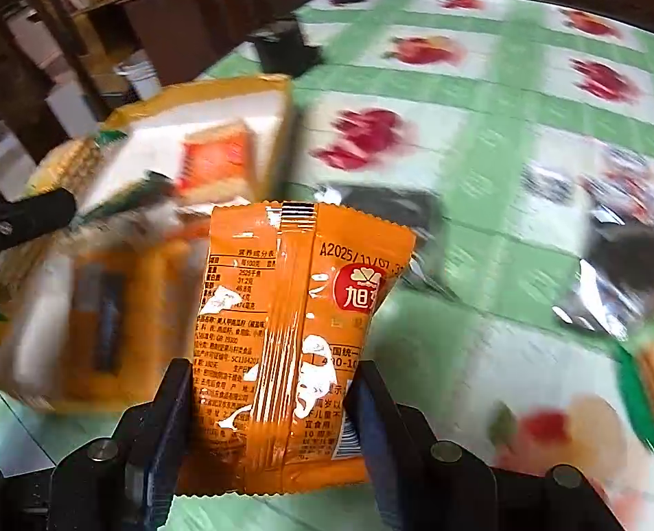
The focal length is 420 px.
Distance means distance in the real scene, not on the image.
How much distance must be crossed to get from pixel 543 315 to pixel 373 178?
152mm

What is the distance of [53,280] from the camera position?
269 millimetres

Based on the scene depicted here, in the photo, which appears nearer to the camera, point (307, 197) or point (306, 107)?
point (307, 197)

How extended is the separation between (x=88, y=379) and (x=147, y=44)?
1.73 meters

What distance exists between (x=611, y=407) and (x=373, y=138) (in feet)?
0.84

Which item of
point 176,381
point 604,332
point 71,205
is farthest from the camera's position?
point 604,332

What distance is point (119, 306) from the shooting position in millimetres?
210

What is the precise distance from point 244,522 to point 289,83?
1.021 feet

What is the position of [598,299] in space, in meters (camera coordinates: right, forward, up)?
(0.147, 0.192, -0.018)

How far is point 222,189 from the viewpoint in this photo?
28.3 cm

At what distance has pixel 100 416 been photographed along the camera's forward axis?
0.21 metres

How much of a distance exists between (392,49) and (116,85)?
6.494 ft

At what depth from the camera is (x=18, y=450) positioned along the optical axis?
0.645 feet

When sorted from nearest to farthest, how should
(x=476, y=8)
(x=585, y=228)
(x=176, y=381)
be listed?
(x=176, y=381) < (x=585, y=228) < (x=476, y=8)

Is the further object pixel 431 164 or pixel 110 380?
pixel 431 164

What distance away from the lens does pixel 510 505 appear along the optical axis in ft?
0.23

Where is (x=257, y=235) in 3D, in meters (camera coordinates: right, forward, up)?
(-0.020, 0.120, 0.009)

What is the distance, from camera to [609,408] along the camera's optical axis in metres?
0.17

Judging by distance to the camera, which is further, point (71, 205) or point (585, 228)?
point (585, 228)

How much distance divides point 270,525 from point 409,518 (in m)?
0.13

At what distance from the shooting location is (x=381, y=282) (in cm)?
12.0

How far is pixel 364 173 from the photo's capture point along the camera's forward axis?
30.2 centimetres

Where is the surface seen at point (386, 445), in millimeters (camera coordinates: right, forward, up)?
(13, 83, -38)
